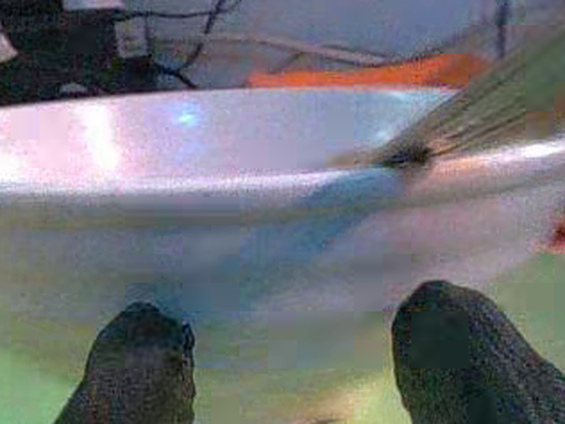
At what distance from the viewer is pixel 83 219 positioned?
0.087 m

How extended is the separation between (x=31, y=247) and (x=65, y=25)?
0.524 m

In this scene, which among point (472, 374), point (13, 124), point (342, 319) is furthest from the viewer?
point (13, 124)

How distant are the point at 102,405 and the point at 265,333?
0.032 meters

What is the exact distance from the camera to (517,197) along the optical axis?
106mm

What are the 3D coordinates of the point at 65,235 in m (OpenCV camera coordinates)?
(-0.027, 0.003, 0.090)

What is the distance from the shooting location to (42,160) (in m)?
0.205

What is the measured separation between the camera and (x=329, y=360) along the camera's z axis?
11.6 centimetres

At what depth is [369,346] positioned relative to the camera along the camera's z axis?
11.6cm

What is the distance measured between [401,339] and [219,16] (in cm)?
55.4

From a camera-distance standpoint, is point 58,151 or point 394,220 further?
point 58,151

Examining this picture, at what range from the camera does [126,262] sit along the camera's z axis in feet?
0.302

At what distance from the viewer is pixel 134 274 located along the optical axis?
0.307ft

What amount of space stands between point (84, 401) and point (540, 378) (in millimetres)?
49

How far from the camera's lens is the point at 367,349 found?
0.117 m

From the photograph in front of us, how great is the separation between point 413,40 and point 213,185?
49.1 centimetres

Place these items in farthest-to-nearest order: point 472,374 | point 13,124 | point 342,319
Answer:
point 13,124, point 342,319, point 472,374

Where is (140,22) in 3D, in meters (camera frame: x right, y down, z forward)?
(-0.119, -0.157, 0.613)

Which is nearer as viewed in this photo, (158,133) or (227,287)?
(227,287)

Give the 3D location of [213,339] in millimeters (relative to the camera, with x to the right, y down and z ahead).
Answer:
(-10, 19, 105)

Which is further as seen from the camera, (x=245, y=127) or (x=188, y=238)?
(x=245, y=127)

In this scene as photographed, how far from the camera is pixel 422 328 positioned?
0.304 feet
